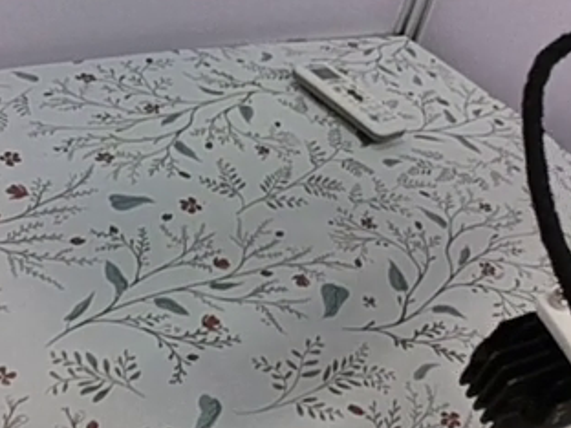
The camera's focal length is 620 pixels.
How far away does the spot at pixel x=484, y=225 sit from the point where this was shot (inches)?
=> 21.2 in
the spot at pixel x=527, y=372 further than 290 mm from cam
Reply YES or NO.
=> NO
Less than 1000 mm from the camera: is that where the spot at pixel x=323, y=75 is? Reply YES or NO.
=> YES
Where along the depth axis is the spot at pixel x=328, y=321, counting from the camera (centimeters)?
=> 40.4 cm
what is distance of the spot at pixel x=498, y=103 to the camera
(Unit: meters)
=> 0.769 m
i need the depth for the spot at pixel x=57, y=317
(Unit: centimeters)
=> 34.5 cm
